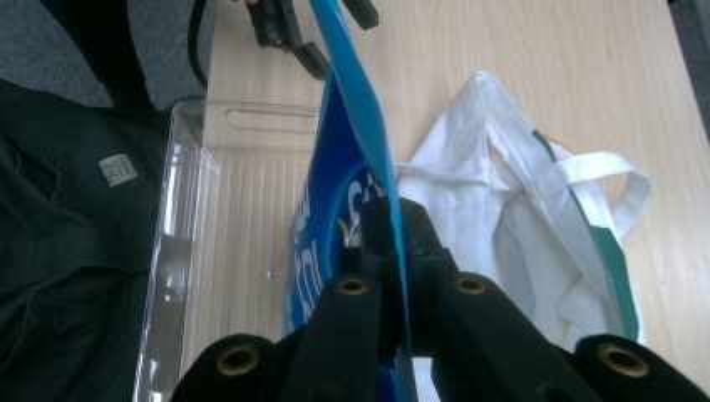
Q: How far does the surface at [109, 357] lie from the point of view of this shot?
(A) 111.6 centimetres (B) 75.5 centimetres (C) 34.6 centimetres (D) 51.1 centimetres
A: (C) 34.6 centimetres
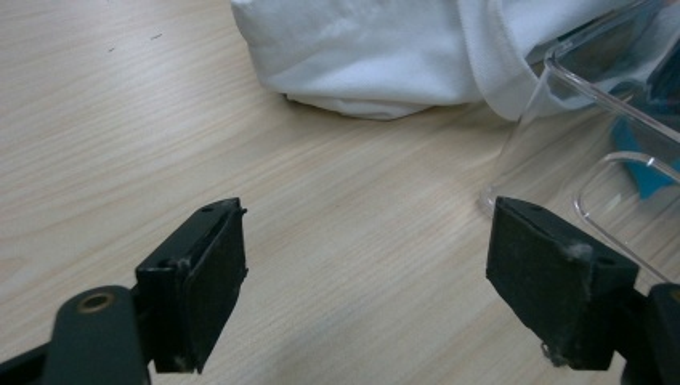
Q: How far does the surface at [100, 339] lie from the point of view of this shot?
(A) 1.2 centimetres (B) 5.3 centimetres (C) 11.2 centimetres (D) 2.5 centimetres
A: (B) 5.3 centimetres
